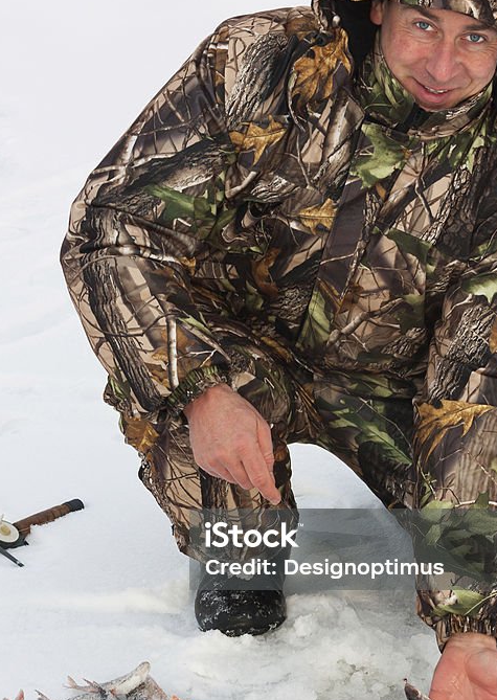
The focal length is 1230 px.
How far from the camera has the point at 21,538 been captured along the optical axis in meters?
3.02

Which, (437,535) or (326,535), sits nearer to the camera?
(437,535)

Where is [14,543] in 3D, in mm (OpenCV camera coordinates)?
(-571, 472, 2993)

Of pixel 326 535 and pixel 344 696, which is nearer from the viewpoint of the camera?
pixel 344 696

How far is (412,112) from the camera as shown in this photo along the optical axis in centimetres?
242

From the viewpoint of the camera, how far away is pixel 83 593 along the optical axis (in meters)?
2.81

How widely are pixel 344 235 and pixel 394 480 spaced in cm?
59

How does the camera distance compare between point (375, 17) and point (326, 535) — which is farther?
point (326, 535)

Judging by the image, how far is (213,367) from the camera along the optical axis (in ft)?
7.61

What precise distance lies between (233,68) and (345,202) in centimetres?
35

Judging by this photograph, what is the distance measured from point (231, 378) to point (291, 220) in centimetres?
34

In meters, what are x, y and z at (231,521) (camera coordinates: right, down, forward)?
(-0.04, 0.37, 2.68)

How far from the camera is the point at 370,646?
8.39ft

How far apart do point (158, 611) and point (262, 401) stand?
1.78 feet

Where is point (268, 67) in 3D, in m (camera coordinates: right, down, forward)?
(0.04, -0.56, 2.45)

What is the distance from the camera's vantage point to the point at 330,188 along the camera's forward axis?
8.19 ft

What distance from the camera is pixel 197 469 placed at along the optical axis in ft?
8.53

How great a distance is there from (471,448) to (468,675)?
0.45 m

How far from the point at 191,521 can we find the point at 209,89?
922 millimetres

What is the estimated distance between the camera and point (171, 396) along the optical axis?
2344mm

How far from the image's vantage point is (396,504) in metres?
2.77
